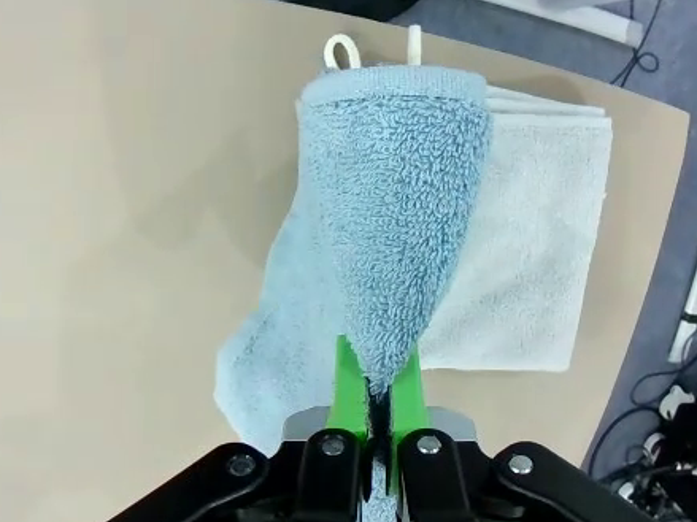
dist the surface at 635,452 to the surface at 178,86?
a. 814 millimeters
b. 1777 millimeters
-> b. 1777 millimeters
Is the surface at 545,108 nearer the camera than the surface at 662,410, or is it the reverse?
a. the surface at 545,108
b. the surface at 662,410
-> a. the surface at 545,108
Find the depth of the surface at 646,27.
a. 200 millimeters
b. 1210 millimeters
c. 664 millimeters
d. 364 millimeters
-> b. 1210 millimeters
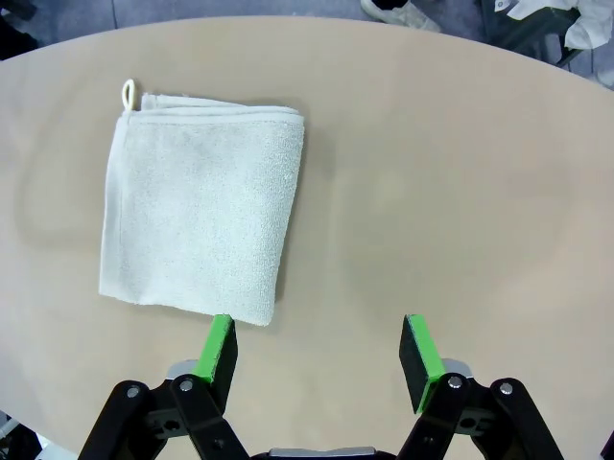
dist the surface at 190,297 to the surface at 531,206?
a. 1478 millimeters
b. 553 millimeters
c. 339 millimeters
d. 904 millimeters
-> c. 339 millimeters
Is the surface at 87,413 nearer the camera than the surface at 440,333, or is it the reverse?
a. the surface at 440,333
b. the surface at 87,413
-> a. the surface at 440,333
Find the depth of the surface at 160,48.
a. 287 millimeters
b. 67 millimeters
c. 139 millimeters
d. 595 millimeters
-> a. 287 millimeters
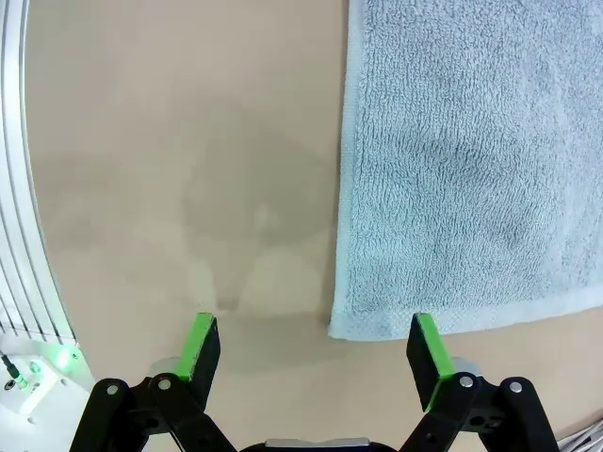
dist the surface at 474,395 to the surface at 405,183?
a. 43 millimeters
b. 87 millimeters
c. 31 millimeters
d. 62 millimeters
-> b. 87 millimeters
Is the surface at 94,317 nearer the camera than the surface at 306,409, or is it the reverse?
a. the surface at 94,317
b. the surface at 306,409
-> a. the surface at 94,317
Find the depth of the surface at 279,47.
a. 115 millimeters
b. 171 millimeters
c. 254 millimeters
d. 78 millimeters
-> a. 115 millimeters
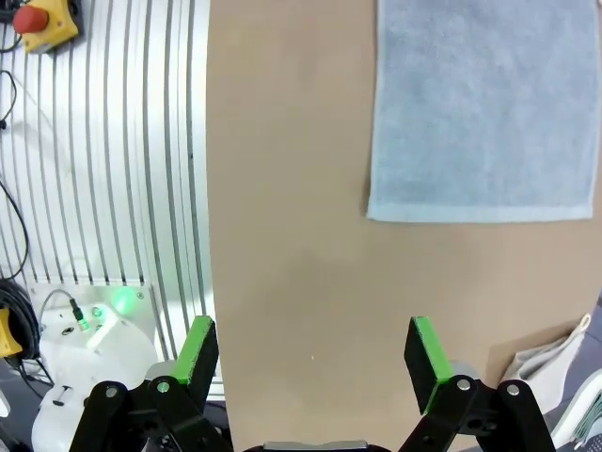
dist the surface at 313,104 to the surface at 231,263?
a. 165 millimeters
b. 78 millimeters
-> a. 165 millimeters
Is the surface at 388,298 nearer the camera than the surface at 313,104, or is it the reverse?
a. the surface at 388,298
b. the surface at 313,104
-> b. the surface at 313,104
Find the depth of the surface at 297,335.
a. 683 millimeters
b. 354 millimeters
c. 1318 millimeters
-> b. 354 millimeters
